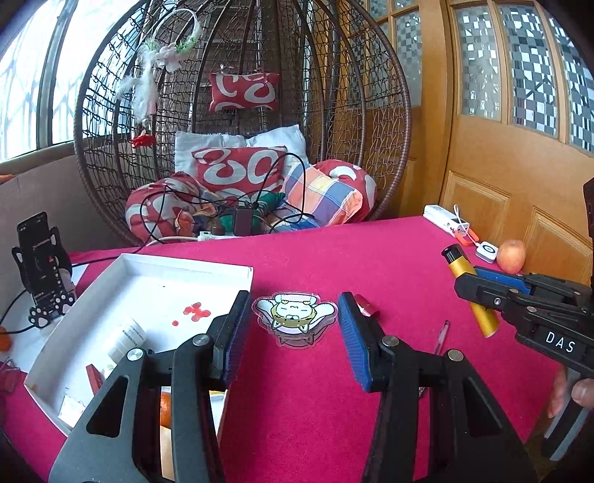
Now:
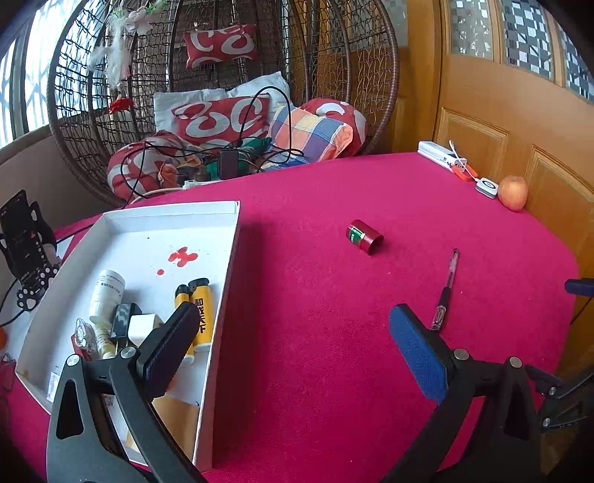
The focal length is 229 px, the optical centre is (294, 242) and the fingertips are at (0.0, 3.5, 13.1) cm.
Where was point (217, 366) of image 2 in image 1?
[226, 412]
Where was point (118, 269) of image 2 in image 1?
[136, 314]
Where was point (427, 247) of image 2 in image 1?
[419, 318]
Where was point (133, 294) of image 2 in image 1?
[149, 340]
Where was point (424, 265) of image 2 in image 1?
[415, 336]
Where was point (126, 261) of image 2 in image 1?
[143, 306]
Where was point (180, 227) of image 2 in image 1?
[194, 282]
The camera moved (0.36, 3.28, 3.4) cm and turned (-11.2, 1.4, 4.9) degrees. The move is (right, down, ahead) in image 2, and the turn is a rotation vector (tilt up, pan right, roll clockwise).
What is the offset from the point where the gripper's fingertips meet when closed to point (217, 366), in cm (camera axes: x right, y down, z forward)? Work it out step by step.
Same point in image 1: (226, 412)
Lens distortion: too large to triangulate
Depth by eye ≈ 15.7 cm
Right of the camera ≈ -6.2 cm
Down from the camera ≈ 9.9 cm
From the fingertips = (right, down, depth) - fingertips = (-6.2, 9.9, 15.7) - (0.0, 3.5, 13.1) = (-6.2, 6.4, 2.6) cm
Between the fingers? no
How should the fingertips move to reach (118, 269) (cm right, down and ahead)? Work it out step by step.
Same point in image 1: (136, 314)
Lens distortion: too large to triangulate
Depth by eye ≈ 24.4 cm
Right of the camera ≈ -23.9 cm
Down from the camera ≈ 3.7 cm
From the fingertips = (right, down, depth) - fingertips = (-23.9, 3.7, 24.4) - (0.0, 3.5, 13.1) = (-23.9, 0.2, 11.3) cm
Between the fingers? no
